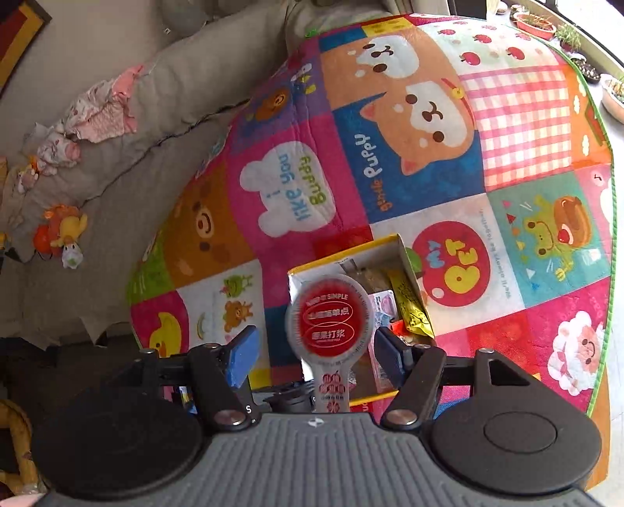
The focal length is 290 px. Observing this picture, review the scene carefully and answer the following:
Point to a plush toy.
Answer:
(62, 230)

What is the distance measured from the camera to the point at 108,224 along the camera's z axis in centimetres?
93.2

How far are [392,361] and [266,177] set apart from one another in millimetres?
380

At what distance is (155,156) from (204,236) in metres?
0.69

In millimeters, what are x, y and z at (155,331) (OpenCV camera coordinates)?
(-367, 155, 584)

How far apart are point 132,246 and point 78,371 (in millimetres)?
990

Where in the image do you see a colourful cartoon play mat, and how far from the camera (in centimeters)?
(390, 163), 38.3 centimeters

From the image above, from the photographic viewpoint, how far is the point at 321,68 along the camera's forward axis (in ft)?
1.38

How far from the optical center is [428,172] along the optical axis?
0.39 metres

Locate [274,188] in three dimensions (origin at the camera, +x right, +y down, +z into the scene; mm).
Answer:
(-62, -113, 426)

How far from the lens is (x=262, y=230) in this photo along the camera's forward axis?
46.3 centimetres

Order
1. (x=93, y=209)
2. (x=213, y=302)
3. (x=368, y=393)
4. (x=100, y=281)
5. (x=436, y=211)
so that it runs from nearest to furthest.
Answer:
1. (x=368, y=393)
2. (x=436, y=211)
3. (x=213, y=302)
4. (x=100, y=281)
5. (x=93, y=209)

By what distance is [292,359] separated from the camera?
16.89 inches

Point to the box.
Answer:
(401,254)

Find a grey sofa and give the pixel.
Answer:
(163, 89)

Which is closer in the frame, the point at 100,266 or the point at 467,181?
the point at 467,181

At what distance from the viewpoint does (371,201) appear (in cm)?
42.4

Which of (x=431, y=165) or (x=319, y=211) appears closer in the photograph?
(x=431, y=165)

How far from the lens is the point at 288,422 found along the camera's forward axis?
0.06 metres

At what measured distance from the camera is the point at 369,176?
1.304 feet

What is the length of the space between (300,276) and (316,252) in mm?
83

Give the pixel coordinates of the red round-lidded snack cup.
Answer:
[330, 322]
